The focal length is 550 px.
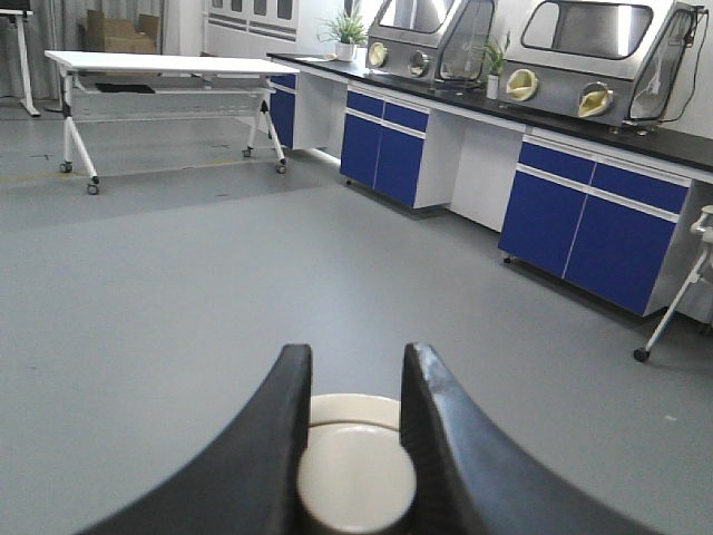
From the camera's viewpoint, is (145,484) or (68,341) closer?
(145,484)

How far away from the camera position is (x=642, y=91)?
2.50 m

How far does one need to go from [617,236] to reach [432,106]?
1245 millimetres

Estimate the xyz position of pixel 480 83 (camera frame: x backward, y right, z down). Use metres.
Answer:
(-3.509, 0.798, -1.055)

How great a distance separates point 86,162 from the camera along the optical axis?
3.18 m

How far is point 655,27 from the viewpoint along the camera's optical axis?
7.722 feet

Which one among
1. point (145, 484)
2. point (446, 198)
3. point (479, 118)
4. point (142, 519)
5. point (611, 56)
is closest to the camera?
point (142, 519)

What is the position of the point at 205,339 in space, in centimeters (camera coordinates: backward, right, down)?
(-195.9, -52.9, 32.0)

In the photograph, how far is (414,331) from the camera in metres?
2.16

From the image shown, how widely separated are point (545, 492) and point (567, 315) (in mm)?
2554

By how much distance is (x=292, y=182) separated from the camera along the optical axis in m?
3.83

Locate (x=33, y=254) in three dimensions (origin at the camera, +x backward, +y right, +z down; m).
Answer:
(-2.418, -1.393, 0.024)

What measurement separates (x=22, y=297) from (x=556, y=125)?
2339 millimetres

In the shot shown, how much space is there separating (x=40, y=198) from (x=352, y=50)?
2439 mm

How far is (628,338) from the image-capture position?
91.31 inches

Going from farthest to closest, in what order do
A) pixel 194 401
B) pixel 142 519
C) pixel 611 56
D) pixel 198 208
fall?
pixel 198 208, pixel 611 56, pixel 194 401, pixel 142 519

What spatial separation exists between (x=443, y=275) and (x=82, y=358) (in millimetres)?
1591

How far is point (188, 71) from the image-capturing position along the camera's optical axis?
343.1 cm

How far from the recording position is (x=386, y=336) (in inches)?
82.87

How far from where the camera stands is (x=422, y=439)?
9.2cm

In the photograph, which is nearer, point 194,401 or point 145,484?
point 145,484

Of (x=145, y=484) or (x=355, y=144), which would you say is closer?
(x=145, y=484)

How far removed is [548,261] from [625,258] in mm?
371
